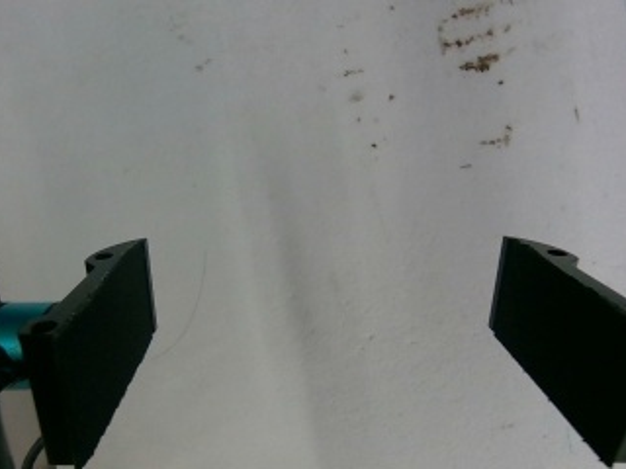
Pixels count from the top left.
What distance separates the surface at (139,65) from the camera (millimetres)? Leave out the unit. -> 178
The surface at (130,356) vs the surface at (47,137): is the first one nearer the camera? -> Yes.
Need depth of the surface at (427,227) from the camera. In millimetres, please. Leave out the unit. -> 194
